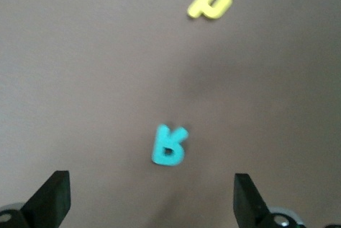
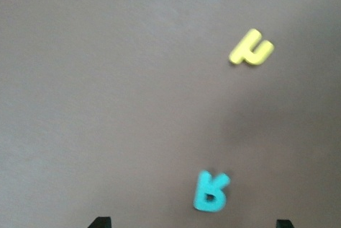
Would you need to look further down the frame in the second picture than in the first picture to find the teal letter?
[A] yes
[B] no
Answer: A
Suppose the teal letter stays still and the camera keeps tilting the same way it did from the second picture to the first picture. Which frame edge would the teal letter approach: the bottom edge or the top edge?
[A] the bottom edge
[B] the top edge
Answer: B
